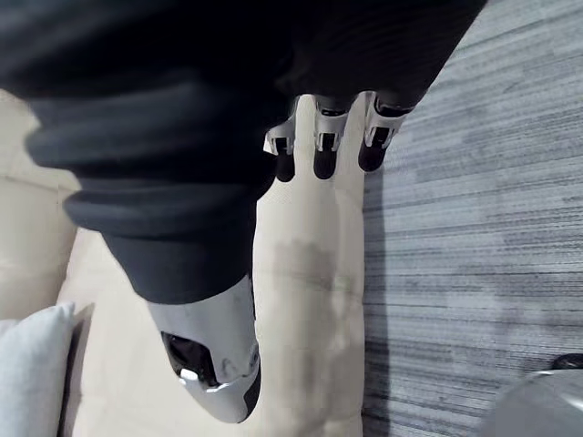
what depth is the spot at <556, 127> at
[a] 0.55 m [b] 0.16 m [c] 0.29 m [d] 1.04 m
a
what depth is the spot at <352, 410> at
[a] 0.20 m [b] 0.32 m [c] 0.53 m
c
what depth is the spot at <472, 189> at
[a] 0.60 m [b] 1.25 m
a
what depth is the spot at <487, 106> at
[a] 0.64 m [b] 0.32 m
a
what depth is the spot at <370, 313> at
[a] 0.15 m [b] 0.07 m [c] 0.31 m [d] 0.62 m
d
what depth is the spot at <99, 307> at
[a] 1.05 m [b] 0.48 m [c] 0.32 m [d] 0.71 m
b
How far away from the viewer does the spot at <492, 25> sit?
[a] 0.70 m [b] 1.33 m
a
